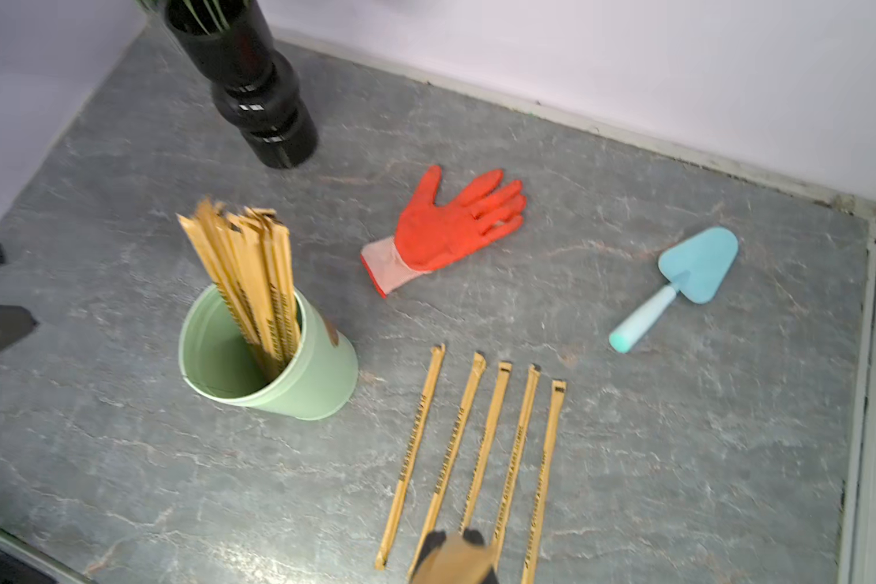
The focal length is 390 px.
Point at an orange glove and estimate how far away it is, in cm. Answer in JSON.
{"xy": [439, 234], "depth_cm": 50.0}
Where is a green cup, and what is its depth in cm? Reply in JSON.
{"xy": [308, 390], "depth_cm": 35.6}
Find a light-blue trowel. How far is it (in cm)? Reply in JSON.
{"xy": [693, 263], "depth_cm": 47.8}
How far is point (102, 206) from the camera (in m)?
0.544
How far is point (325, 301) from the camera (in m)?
0.492
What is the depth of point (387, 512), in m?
0.421
